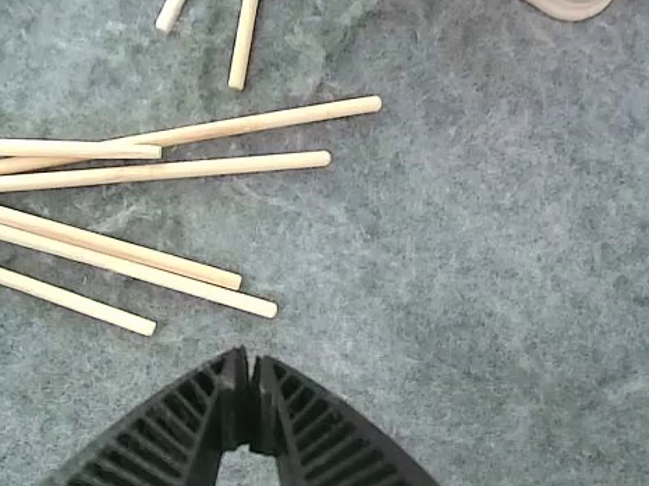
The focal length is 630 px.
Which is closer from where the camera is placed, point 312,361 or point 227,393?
point 227,393

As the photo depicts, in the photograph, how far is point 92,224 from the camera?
223 mm

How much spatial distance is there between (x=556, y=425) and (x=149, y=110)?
0.616 ft

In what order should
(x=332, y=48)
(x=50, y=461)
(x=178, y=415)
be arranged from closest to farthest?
1. (x=178, y=415)
2. (x=50, y=461)
3. (x=332, y=48)

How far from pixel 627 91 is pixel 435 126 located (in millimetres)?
75

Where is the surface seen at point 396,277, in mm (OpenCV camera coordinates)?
(26, 13, 235)

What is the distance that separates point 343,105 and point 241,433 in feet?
0.484

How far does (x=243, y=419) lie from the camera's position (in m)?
0.121

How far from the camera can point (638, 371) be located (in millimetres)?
243

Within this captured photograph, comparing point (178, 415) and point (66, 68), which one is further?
point (66, 68)

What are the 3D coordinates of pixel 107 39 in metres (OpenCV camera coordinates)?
(-0.080, -0.075, 0.232)

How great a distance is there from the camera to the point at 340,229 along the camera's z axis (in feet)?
0.769

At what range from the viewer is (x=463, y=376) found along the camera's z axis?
23.4 centimetres

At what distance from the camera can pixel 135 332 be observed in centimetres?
22.2

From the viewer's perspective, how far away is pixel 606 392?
0.240m

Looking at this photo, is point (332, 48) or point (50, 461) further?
point (332, 48)

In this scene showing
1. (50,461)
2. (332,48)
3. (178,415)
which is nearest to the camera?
(178,415)

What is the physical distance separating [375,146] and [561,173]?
7.1cm

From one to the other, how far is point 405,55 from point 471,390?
4.99 inches

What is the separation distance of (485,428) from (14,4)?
0.232m

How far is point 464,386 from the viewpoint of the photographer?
9.19 inches

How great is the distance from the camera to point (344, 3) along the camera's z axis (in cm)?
24.3

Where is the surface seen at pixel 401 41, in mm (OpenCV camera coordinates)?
(29, -76, 244)
